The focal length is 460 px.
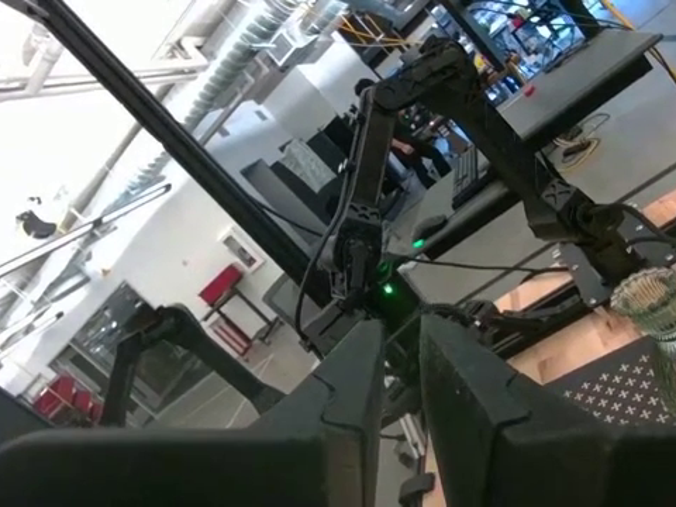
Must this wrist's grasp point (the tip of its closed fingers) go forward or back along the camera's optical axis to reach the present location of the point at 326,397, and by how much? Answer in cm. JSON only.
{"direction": "back", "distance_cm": 4.1}

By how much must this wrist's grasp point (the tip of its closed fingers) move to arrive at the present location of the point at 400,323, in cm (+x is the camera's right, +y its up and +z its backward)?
(5.6, -6.1, -41.5)

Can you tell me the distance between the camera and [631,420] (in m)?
0.300

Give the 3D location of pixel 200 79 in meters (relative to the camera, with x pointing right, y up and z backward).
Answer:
(-1.326, 1.689, -4.512)

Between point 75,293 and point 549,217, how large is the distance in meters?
5.263

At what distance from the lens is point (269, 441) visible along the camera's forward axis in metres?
0.037

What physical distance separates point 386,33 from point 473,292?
3.558m

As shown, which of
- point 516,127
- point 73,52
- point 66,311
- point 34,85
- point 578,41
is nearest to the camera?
point 73,52

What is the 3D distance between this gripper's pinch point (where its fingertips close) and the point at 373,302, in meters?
0.418

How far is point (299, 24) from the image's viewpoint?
4.893 meters

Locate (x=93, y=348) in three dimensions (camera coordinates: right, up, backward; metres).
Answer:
(-2.555, -0.998, -4.902)

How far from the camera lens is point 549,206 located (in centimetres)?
56.6

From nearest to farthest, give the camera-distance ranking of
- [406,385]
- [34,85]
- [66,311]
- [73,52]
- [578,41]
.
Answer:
[406,385] → [73,52] → [578,41] → [34,85] → [66,311]

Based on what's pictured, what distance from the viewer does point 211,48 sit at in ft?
14.557

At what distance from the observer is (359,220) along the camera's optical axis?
1.674 feet

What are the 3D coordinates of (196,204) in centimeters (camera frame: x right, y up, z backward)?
(-160.1, 55.2, -529.4)

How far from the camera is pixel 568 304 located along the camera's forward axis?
2.117 ft

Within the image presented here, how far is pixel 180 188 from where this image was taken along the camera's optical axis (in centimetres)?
527.7

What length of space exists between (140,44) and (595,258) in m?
4.042

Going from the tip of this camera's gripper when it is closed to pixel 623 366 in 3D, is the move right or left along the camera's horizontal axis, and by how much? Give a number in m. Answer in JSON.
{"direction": "right", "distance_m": 0.204}

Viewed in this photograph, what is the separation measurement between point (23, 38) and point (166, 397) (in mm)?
3742

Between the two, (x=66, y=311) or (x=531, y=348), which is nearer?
(x=531, y=348)

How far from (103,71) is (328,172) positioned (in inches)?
175.44

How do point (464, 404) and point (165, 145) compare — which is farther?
point (165, 145)

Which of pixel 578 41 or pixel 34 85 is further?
pixel 34 85

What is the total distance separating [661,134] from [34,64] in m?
3.792

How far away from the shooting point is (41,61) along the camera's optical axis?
2.863 meters
